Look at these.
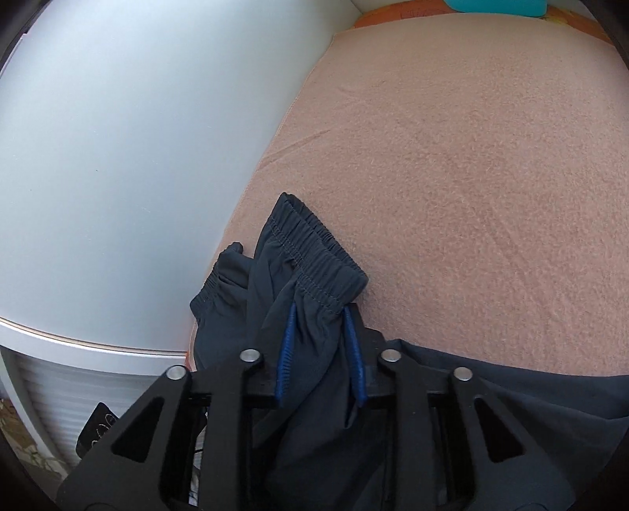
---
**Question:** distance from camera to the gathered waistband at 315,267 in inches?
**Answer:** 5

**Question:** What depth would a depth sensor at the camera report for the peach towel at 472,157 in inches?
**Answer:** 4

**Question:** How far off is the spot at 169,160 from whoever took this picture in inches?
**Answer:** 7

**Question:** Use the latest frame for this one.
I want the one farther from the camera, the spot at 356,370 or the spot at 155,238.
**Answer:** spot at 155,238

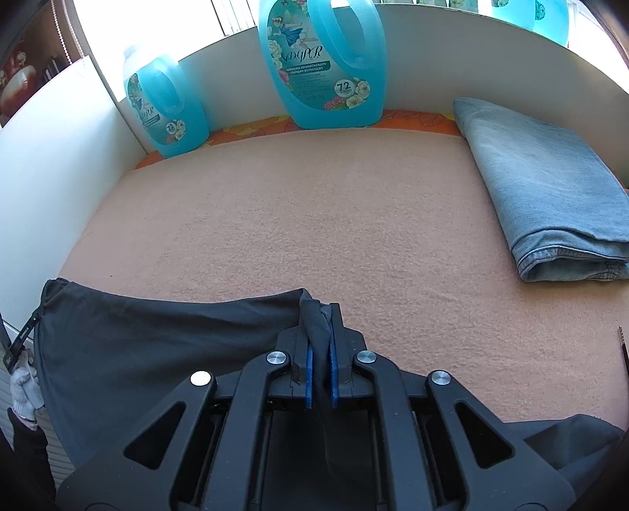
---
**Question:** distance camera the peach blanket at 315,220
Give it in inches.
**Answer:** 8

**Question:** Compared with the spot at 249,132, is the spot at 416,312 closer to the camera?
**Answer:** Yes.

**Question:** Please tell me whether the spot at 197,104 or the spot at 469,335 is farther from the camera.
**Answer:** spot at 197,104

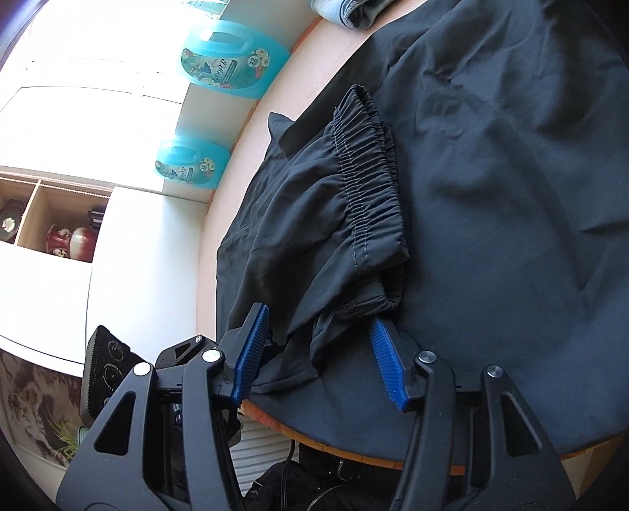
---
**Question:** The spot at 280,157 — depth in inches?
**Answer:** 9

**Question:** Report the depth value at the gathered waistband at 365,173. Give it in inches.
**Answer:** 4

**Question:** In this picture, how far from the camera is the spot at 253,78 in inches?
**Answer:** 16

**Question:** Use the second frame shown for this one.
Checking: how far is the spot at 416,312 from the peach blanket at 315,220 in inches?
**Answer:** 5

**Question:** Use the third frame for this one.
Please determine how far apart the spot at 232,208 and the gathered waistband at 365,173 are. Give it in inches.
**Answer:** 14

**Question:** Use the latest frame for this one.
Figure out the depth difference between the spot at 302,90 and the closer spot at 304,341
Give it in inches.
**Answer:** 5

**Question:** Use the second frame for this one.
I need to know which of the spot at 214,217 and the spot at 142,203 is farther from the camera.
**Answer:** spot at 142,203

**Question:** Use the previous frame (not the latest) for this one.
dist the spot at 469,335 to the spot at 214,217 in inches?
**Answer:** 10

